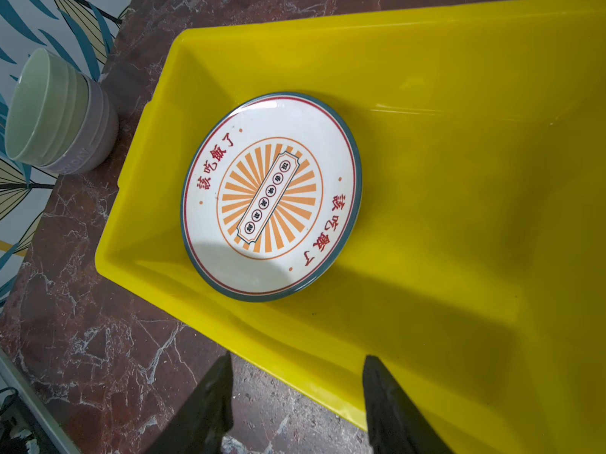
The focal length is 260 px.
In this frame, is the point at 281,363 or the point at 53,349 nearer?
the point at 281,363

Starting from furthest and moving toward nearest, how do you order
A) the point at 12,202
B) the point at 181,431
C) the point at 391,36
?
the point at 12,202
the point at 391,36
the point at 181,431

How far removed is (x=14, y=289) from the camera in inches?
18.01

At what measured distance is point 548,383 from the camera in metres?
0.15

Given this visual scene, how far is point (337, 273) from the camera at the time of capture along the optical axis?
25.2cm

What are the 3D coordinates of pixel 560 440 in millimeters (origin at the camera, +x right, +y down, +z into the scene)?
(124, 97, 129)

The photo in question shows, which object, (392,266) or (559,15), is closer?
(559,15)

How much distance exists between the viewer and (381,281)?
237mm

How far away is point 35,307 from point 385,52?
62.2 centimetres

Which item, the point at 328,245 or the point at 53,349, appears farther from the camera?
the point at 53,349

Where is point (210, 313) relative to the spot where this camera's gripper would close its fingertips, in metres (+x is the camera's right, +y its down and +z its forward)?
(-0.067, 0.013, 0.098)

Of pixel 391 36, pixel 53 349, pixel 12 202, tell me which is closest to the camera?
pixel 391 36

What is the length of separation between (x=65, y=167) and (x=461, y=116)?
0.52 m

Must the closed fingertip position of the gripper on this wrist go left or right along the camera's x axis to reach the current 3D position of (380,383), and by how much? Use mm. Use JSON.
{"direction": "right", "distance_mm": 27}

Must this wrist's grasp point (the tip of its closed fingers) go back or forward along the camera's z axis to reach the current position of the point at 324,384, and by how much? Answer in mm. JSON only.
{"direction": "forward", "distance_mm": 54}

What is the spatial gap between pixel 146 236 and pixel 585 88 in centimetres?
38.4

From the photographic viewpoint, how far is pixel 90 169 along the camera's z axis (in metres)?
0.40

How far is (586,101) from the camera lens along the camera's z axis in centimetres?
17.9

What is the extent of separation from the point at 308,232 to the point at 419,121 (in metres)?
0.15

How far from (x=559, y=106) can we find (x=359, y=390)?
9.39 inches

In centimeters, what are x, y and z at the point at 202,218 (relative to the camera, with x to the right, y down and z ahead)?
(-11.3, -0.9, 28.4)

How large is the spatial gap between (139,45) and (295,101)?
1.357 feet

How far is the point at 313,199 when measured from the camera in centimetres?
24.9

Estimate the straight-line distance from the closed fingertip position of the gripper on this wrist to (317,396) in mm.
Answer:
70

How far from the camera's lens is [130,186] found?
0.812 feet

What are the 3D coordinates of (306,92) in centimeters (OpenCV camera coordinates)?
(0.4, -13.5, 27.1)

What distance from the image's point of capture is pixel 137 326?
0.34m
